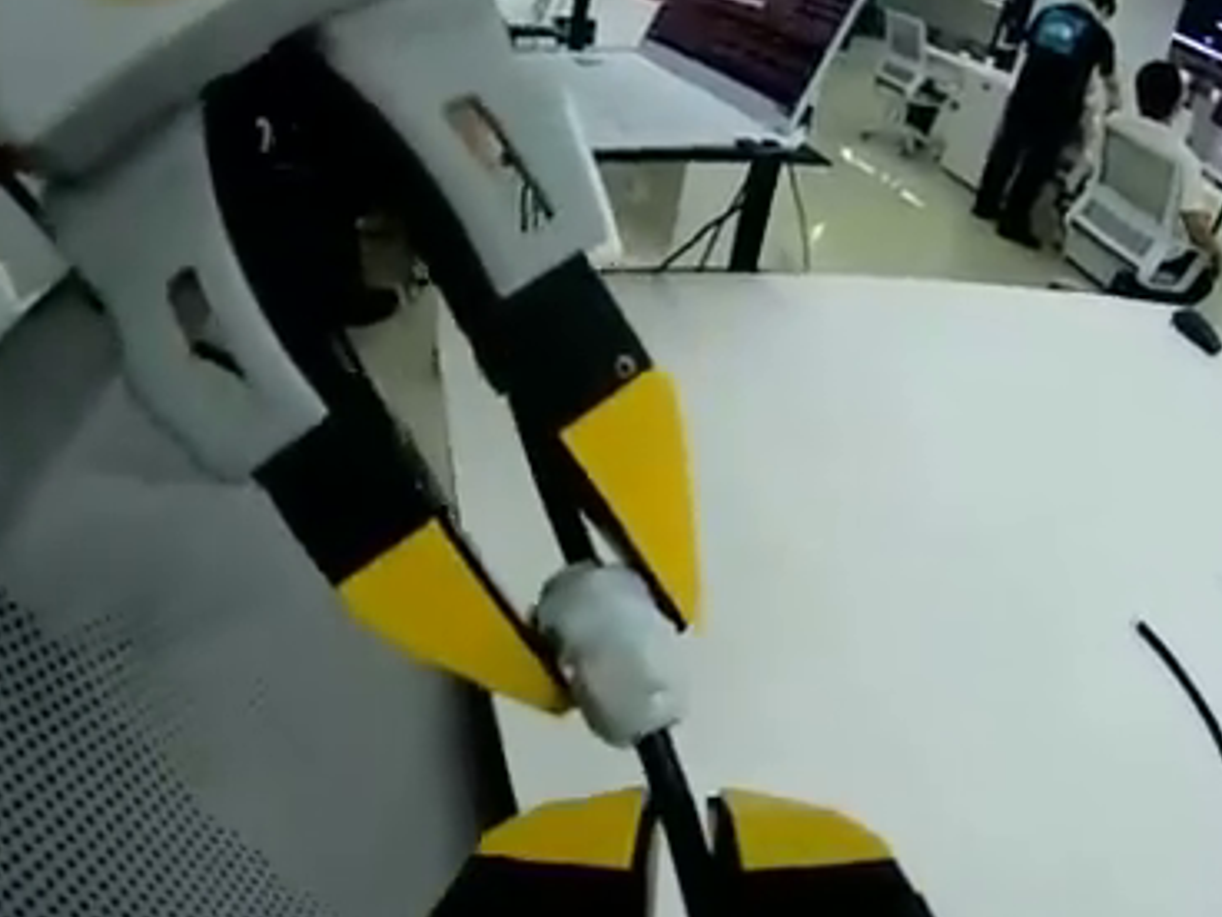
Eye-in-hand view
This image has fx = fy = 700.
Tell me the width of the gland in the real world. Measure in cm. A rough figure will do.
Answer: 2
